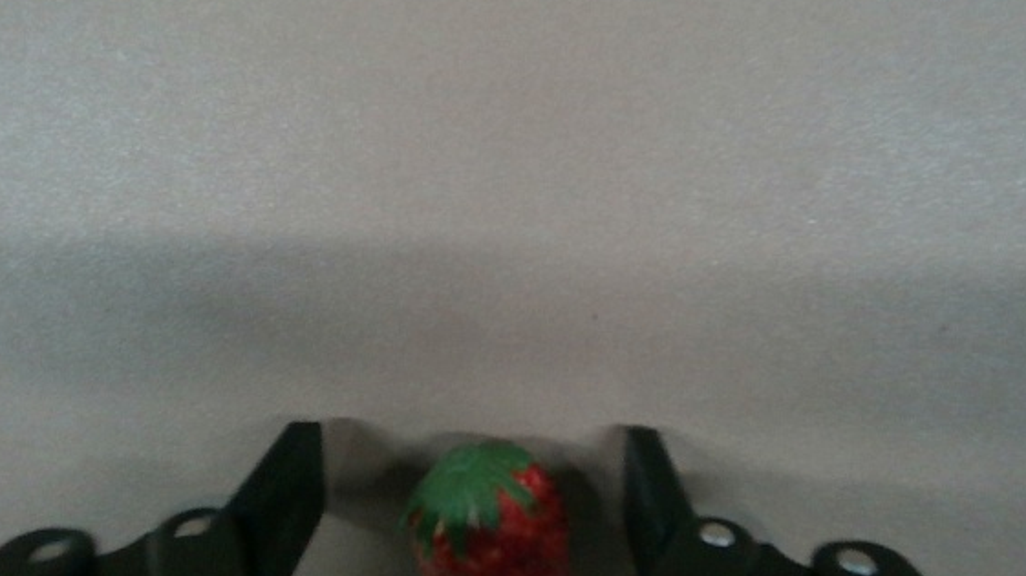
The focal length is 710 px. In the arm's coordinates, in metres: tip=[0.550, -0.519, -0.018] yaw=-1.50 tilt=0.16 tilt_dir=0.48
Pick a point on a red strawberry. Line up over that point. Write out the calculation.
Red strawberry: pixel (487, 518)
Going straight down, the gripper lands at: (471, 482)
Offset right in the picture ≈ 0.008 m
Offset up in the picture ≈ 0.004 m
Picture right, in the arm's axes = (cos(yaw), sin(yaw)) = (cos(-1.50), sin(-1.50)) = (0.071, -0.997)
Picture up, in the arm's axes = (-sin(yaw), cos(yaw)) = (0.997, 0.071)
Move = offset right × picture right + offset up × picture up = 0.008 × (0.071, -0.997) + 0.004 × (0.997, 0.071) = (0.005, -0.008) m
Goal = tip + move = (0.550, -0.519) + (0.005, -0.008) = (0.555, -0.527) m
Distance to move = √(0.005² + (-0.008)²) = 0.009 m
Lined up to begin with (within 0.02 m)? 0.009 < 0.02, so yes
